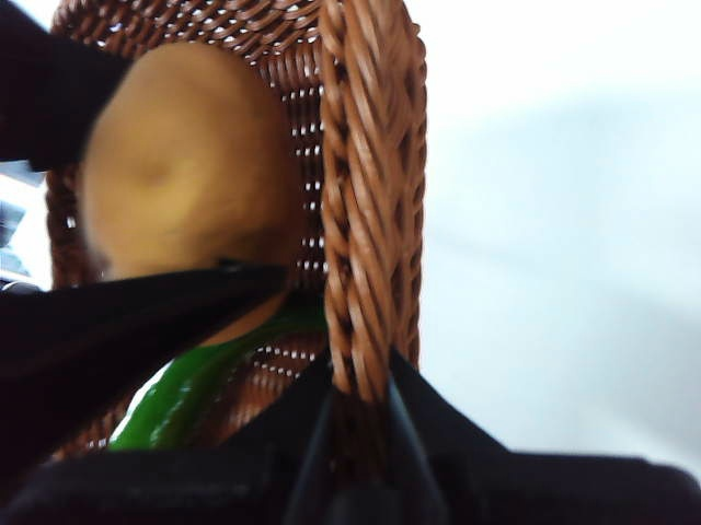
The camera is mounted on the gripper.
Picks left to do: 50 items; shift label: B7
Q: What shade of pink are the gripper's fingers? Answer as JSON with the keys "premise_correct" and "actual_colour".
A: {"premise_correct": false, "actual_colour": "black"}
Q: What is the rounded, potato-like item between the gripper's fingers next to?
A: It is next to the side of the basket, close to a long, glossy vegetable.
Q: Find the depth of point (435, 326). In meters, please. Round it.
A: about 0.33m
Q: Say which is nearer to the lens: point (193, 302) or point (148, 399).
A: point (193, 302)
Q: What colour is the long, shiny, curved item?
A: It is bright green.
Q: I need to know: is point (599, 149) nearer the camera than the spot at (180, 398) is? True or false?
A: false
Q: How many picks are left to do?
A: 50 items
